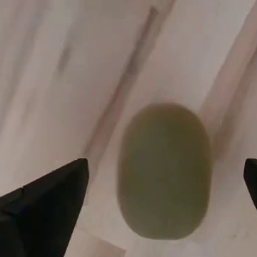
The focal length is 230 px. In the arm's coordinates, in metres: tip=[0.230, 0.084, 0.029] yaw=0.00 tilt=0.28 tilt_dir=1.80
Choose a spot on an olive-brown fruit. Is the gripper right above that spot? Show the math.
Olive-brown fruit: at (165, 171)
Going straight down, the gripper lands at: (168, 169)
Offset right in the picture ≈ -0.002 m
Offset up in the picture ≈ -0.002 m
Picture right, in the arm's axes = (cos(yaw), sin(yaw)) = (cos(0.00), sin(0.00)) = (1.000, 0.000)
Picture up, in the arm's axes = (-sin(yaw), cos(yaw)) = (0.000, 1.000)
Move = offset right * picture right + offset up * picture up = -0.002 * (1.000, 0.000) + (-0.002) * (0.000, 1.000) = (-0.002, -0.002) m
Goal = tip + move = (0.230, 0.084) + (-0.002, -0.002) = (0.228, 0.082) m
Length of the move = sqrt((-0.002)^2 + (-0.002)^2) = 0.003 m
Lined up (within 0.02 m)? 0.003 < 0.02, so yes
